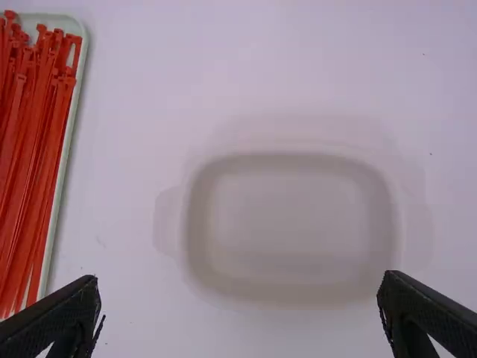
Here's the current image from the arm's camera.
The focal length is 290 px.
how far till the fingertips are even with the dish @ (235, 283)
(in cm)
About 14.7 cm
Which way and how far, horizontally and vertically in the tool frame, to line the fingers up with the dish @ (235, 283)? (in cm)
Left by 0.6 cm, down by 14.4 cm
